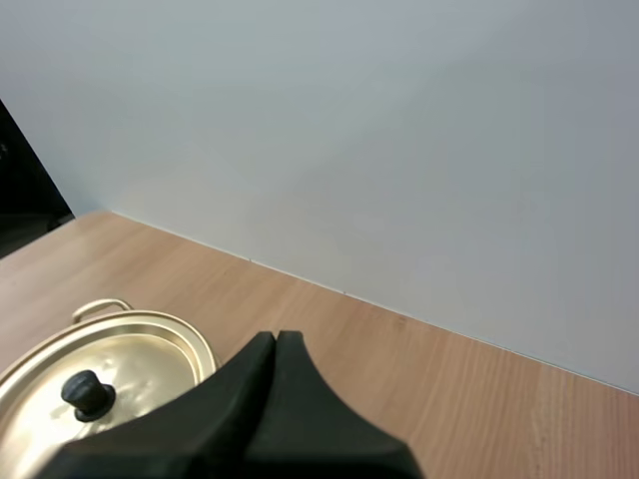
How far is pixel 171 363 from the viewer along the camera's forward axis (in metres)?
0.307

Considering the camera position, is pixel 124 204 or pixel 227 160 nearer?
pixel 227 160

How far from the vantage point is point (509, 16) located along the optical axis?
217mm

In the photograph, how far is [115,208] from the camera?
0.631 metres

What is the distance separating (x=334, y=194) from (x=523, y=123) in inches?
6.70

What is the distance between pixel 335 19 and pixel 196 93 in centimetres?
17.4

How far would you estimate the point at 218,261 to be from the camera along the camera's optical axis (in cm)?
52.2

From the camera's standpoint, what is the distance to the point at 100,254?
56.0 centimetres

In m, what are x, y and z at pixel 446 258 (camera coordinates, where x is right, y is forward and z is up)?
(0.110, 0.341, -0.014)

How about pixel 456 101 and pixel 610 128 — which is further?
pixel 456 101

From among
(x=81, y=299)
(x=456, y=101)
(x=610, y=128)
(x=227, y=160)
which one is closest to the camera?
(x=610, y=128)

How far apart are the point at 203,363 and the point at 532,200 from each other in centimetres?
27.4

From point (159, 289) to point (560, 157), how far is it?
0.447m

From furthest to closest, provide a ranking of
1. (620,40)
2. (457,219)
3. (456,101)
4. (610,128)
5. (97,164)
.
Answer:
(97,164) → (457,219) → (456,101) → (610,128) → (620,40)

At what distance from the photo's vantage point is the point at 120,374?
29.7cm

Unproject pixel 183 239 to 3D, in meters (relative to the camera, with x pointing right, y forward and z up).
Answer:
(-0.205, 0.571, 0.007)

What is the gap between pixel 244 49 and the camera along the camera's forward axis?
0.319 m

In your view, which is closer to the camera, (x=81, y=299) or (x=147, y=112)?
(x=147, y=112)

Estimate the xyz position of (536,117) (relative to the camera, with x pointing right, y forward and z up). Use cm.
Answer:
(13.4, 23.9, 7.9)

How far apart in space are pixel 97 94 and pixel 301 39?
0.311 m

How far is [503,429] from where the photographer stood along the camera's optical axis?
0.311m

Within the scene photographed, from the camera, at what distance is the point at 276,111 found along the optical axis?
1.123 feet

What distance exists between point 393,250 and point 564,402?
193 millimetres
